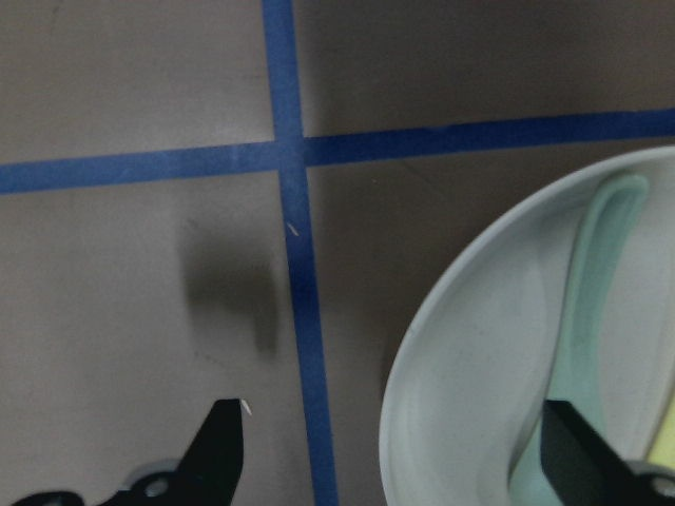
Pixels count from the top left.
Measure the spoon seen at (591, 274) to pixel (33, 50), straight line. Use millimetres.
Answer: I get 219 mm.
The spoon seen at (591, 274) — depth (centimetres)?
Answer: The spoon seen at (591, 274) sits about 19.4 cm away.
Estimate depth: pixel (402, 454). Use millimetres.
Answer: I'd say 216 mm.
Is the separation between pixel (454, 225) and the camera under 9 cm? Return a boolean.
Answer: False
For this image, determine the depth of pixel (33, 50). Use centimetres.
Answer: Roughly 16.6 cm.
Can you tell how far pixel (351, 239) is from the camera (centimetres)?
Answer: 19.0 cm.
